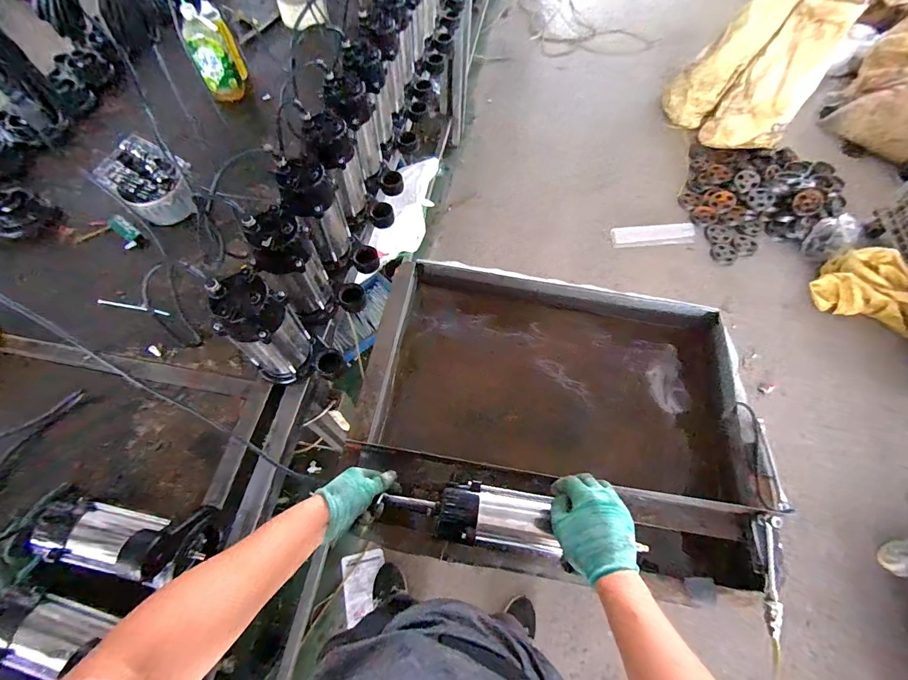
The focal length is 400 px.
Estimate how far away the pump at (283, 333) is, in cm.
67.2
